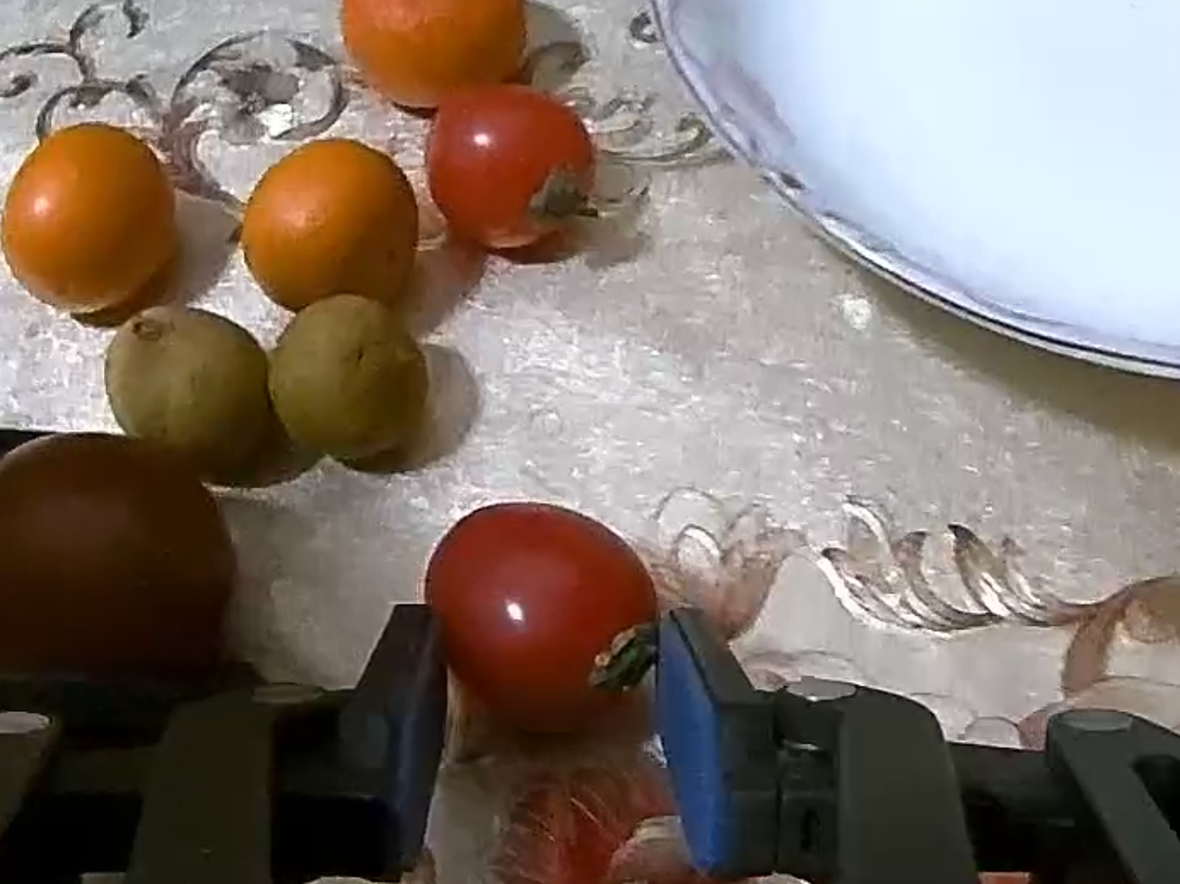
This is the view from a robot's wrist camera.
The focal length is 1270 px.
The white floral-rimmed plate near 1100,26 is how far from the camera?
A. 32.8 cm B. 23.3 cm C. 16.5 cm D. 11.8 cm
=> B. 23.3 cm
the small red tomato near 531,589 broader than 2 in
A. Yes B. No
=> B. No
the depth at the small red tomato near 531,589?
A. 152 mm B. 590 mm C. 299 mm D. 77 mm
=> A. 152 mm
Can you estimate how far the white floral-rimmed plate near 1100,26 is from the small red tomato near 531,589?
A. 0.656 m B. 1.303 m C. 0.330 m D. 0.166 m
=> D. 0.166 m
